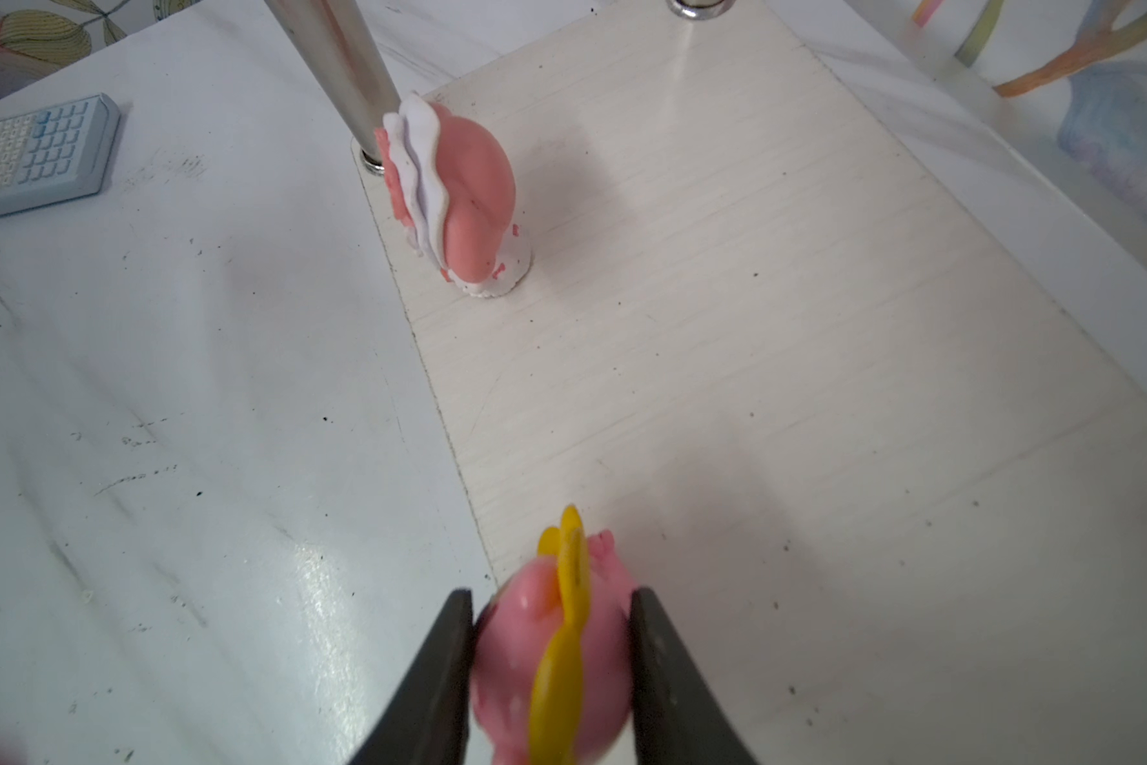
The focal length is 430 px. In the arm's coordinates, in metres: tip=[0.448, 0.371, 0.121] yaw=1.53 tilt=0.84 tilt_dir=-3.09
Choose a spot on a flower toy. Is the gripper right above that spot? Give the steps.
Flower toy: at (527, 645)
Going straight down, the gripper lands at: (552, 618)
Gap right in the picture ≈ -0.003 m
Gap up in the picture ≈ -0.001 m
Picture right, in the arm's axes = (cos(yaw), sin(yaw)) = (cos(1.53), sin(1.53)) = (0.041, 0.999)
Picture up, in the arm's axes = (-sin(yaw), cos(yaw)) = (-0.999, 0.041)
Move = gap right * picture right + gap up * picture up = -0.003 * (0.041, 0.999) + (-0.001) * (-0.999, 0.041) = (0.001, -0.003) m
Target = tip + move = (0.448, 0.371) + (0.001, -0.003) = (0.449, 0.368) m
Distance to move = sqrt(0.001^2 + (-0.003)^2) = 0.003 m
Lined up (within 0.02 m)? 0.003 < 0.02, so yes
